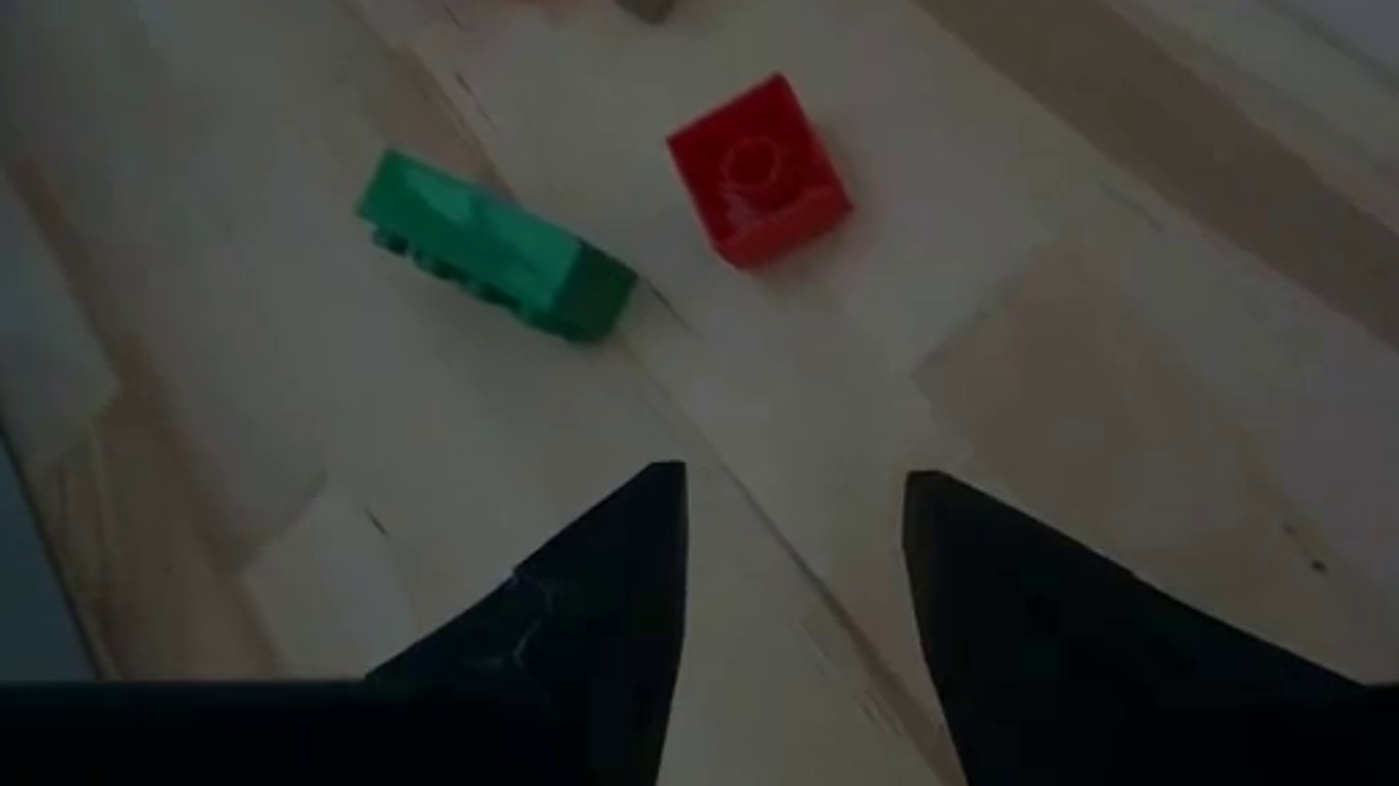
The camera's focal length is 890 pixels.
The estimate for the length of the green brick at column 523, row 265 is 0.070 m.
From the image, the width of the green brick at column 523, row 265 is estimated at 0.024 m.
